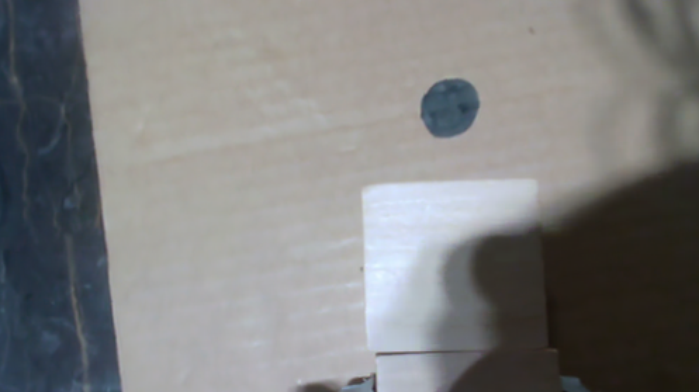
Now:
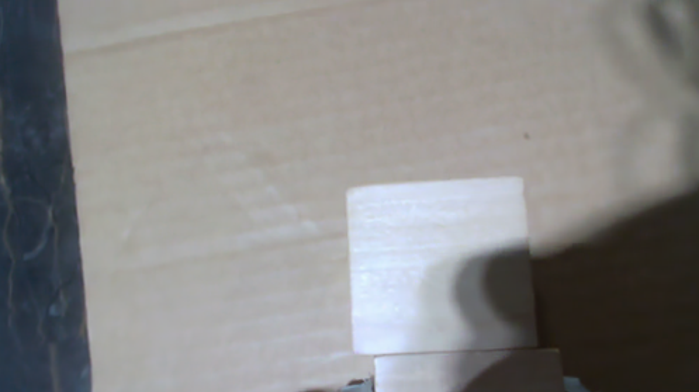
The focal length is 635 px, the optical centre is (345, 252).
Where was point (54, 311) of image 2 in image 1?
[68, 203]
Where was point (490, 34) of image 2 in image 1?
out of view
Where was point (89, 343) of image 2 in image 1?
[105, 233]
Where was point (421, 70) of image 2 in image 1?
out of view
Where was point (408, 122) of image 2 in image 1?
[414, 19]
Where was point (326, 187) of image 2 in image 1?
[335, 82]
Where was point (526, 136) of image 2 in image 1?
[529, 32]
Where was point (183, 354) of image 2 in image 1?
[197, 242]
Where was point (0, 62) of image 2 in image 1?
out of view
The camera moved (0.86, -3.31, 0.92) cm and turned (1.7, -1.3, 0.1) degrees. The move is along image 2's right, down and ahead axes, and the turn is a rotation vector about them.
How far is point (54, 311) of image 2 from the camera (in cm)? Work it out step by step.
In image 1: (68, 203)
Lens distortion: small
Without the rotation = (68, 203) rotated by (-1.7, 1.3, -0.1) degrees = (85, 223)
Disparity in y = 223 - 311 = -88 px
Pixels from centre = 223 - 252 = -29 px
Depth = (focal length * move down - pixels from centre * move ahead) / disparity = (635 * (-3.31) - (-29) * 0.92) / (-88) = (-2101.85 - (-26.68)) / (-88) = -2075.17 / (-88) = 23.6 cm
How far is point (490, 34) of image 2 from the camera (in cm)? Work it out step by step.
In image 1: out of view, so can't triangulate
Depth ≈ 23.6 cm
